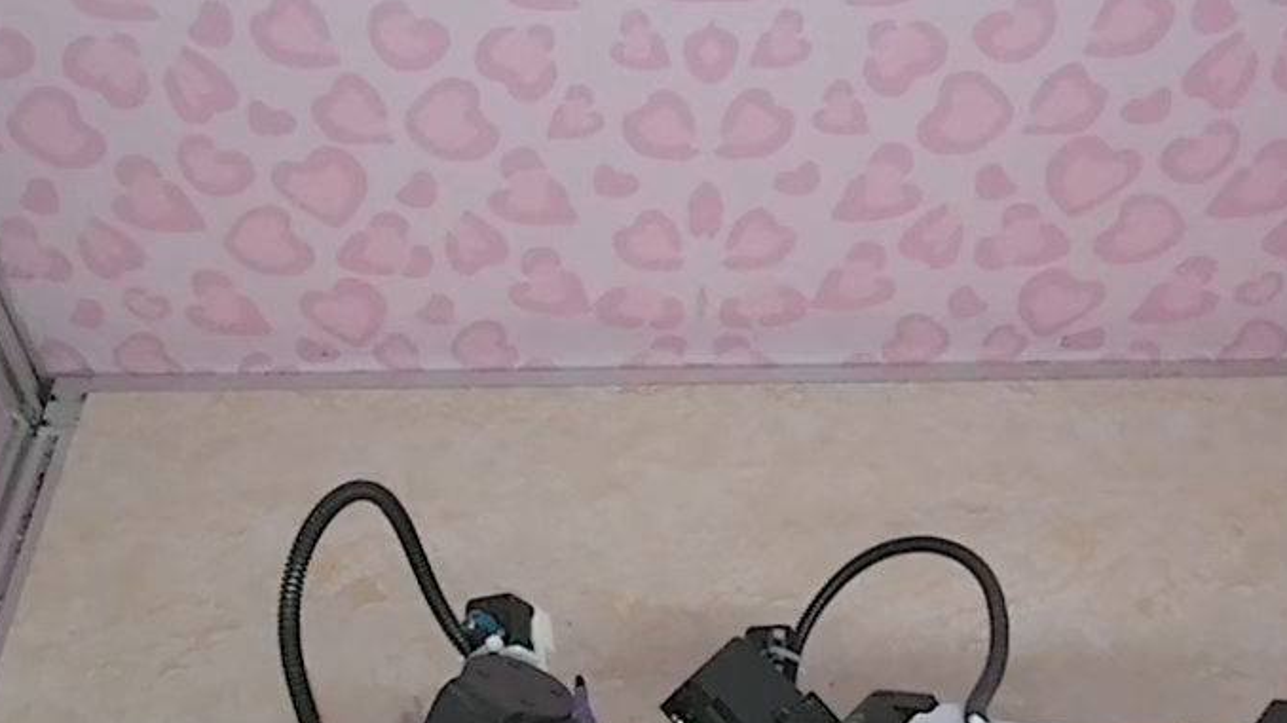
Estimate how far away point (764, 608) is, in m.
1.083
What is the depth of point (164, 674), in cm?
104.5
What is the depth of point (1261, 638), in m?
1.066
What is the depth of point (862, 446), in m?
1.189
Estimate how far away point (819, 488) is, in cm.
116.5
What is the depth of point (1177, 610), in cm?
108.0
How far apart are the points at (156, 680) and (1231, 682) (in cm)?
78.6
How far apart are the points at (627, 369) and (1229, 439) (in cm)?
51.5
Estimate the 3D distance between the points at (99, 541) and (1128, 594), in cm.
81.0
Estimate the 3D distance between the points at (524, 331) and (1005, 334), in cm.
42.1
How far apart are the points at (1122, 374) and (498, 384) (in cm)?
55.1
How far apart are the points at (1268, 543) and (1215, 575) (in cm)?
6.1
